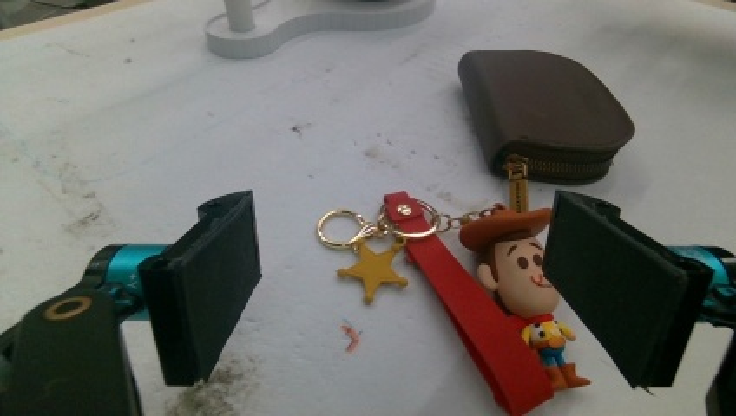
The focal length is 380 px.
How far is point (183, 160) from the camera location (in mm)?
210

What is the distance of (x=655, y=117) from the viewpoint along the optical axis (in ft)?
0.885

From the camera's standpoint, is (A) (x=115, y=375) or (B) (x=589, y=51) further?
(B) (x=589, y=51)

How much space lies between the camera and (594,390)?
0.460 feet

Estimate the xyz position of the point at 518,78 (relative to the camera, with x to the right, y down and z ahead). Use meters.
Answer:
(0.095, -0.082, 0.238)

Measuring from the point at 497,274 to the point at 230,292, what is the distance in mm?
110

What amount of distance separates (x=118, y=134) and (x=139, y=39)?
0.127m

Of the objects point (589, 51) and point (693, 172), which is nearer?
point (693, 172)

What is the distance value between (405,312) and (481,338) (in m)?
0.033

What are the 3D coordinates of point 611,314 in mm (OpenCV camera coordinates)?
(51, 23, 79)

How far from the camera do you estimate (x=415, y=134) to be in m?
0.238

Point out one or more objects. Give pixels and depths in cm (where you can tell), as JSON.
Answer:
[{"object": "gold ring", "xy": [339, 229]}, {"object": "cowboy keychain", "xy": [485, 286], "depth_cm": 15.8}, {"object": "red strap", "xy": [473, 319], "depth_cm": 14.4}]

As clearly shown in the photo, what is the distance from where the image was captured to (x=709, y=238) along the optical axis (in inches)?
7.67

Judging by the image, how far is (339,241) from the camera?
0.588ft

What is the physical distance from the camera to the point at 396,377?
0.140m

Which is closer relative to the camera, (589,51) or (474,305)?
(474,305)

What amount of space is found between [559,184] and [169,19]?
0.341 metres

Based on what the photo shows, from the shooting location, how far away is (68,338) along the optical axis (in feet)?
0.179
